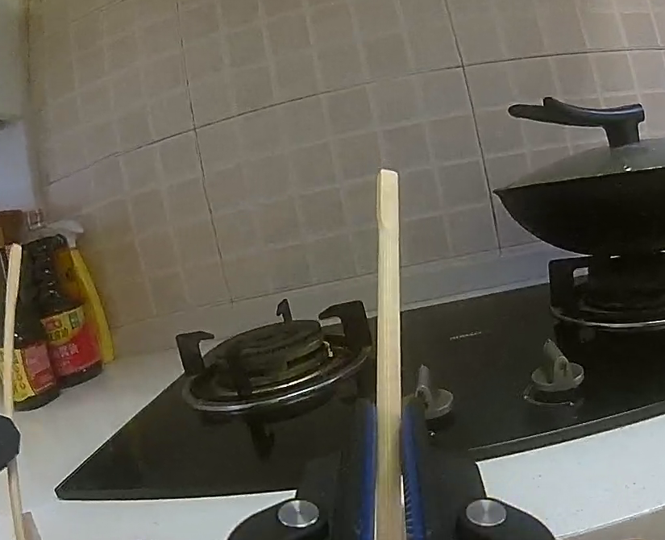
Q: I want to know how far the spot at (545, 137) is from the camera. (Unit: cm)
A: About 73.1 centimetres.
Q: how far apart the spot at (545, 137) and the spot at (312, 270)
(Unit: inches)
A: About 17.3 inches.
